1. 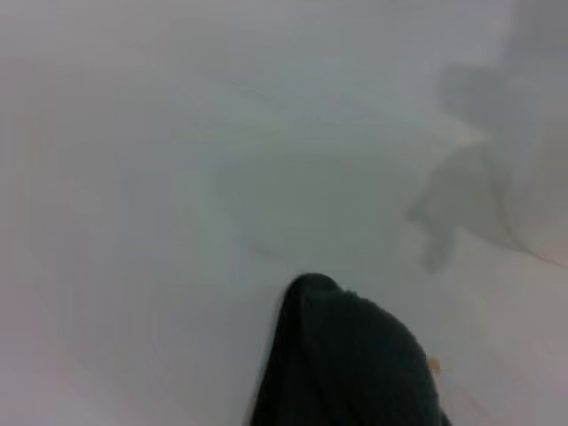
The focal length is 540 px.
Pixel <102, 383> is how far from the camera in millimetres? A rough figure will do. Roughly 198mm.
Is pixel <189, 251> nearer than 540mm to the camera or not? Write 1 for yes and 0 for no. 1
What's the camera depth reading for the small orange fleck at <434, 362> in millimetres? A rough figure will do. Roughly 219mm.
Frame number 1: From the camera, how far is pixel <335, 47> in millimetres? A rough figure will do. Roughly 334mm.
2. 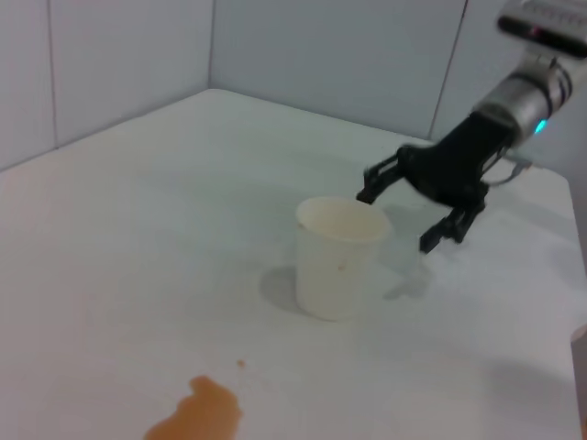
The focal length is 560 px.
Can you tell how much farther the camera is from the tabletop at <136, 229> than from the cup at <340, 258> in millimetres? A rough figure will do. Roughly 119mm.
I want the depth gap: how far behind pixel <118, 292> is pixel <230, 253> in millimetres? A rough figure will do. Roughly 75mm.
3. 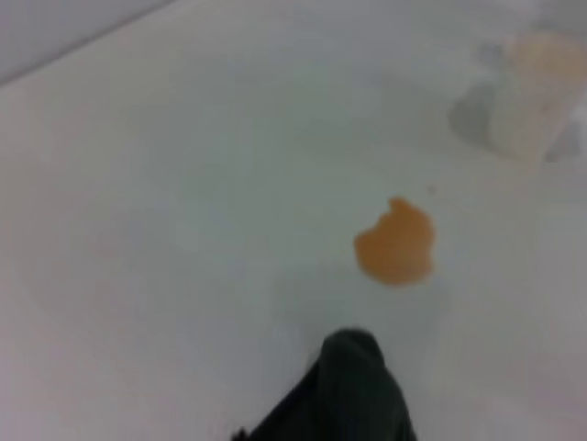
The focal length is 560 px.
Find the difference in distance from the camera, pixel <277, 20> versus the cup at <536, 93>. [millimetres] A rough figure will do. Roughly 175mm.
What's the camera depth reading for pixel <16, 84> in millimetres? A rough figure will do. Roughly 458mm.
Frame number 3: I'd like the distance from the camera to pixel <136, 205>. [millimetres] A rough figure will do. Roughly 377mm.
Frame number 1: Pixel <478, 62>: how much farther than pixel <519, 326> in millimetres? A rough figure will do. Roughly 108mm.
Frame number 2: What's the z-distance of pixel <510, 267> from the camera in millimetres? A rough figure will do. Roughly 570mm.
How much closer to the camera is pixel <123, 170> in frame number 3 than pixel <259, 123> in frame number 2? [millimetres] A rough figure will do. 447mm.
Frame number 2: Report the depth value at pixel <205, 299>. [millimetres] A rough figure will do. Roughly 447mm.
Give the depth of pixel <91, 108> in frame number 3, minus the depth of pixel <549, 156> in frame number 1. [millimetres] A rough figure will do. 147mm.
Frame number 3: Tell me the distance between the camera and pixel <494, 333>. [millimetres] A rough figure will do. Roughly 332mm.
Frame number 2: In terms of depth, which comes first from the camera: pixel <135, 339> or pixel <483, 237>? Pixel <135, 339>.
